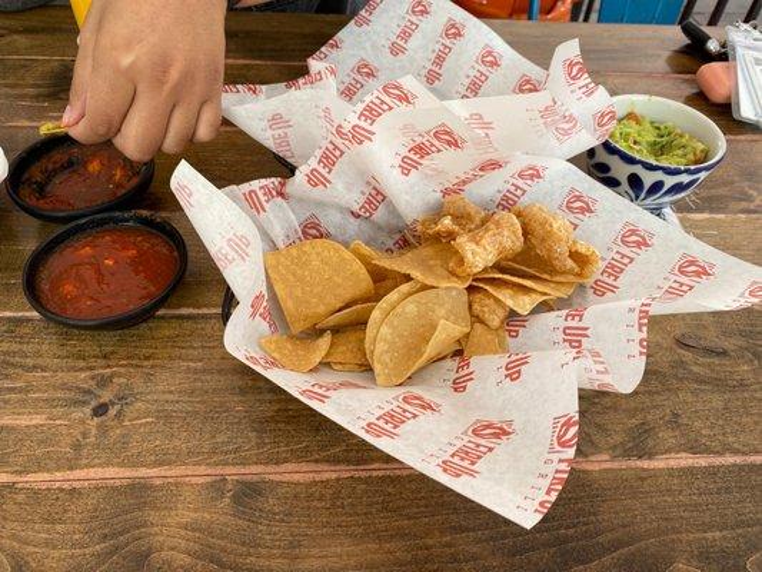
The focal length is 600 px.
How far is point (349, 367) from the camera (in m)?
0.294
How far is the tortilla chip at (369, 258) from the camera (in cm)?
32.9
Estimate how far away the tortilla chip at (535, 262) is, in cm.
33.3
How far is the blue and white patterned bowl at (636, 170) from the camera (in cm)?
37.3
